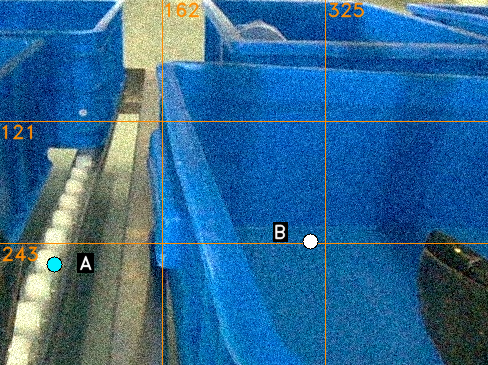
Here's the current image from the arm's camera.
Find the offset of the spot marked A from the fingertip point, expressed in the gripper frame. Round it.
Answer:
13 cm left, 26 cm down, 26 cm forward
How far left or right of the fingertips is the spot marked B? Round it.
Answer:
12 cm right
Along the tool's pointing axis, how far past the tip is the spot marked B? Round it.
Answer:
27 cm
